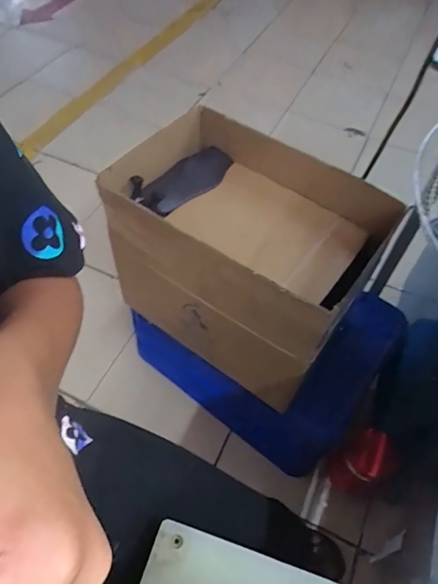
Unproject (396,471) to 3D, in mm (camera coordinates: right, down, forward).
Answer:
(415, 420, 1008)

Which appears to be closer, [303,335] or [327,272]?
[303,335]

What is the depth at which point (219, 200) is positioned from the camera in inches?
38.44

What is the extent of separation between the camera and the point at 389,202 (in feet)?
2.335

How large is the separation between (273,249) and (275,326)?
1.066 ft

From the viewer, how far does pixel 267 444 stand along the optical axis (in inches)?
42.76

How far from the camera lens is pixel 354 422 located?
1.027m

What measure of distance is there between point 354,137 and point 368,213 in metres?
1.232

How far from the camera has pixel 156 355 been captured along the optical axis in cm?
118.2

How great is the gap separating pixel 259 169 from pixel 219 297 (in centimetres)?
30.9

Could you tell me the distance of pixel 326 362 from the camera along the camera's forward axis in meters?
1.095

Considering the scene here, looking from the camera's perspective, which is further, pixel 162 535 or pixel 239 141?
pixel 239 141

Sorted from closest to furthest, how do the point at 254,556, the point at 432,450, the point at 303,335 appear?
the point at 254,556 < the point at 303,335 < the point at 432,450

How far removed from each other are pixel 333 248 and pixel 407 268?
0.375 m

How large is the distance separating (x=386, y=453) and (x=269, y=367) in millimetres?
457

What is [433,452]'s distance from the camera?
0.961 m

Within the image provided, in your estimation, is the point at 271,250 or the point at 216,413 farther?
the point at 216,413

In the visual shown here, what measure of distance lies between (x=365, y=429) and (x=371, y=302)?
302 millimetres

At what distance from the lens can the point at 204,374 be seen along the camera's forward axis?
111.8cm

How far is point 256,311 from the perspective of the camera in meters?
0.680

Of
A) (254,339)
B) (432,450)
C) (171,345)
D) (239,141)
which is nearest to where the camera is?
(254,339)

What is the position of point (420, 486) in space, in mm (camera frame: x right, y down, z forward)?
(453, 439, 972)

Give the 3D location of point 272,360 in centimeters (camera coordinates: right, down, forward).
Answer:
(9.4, 12.0, 75.5)
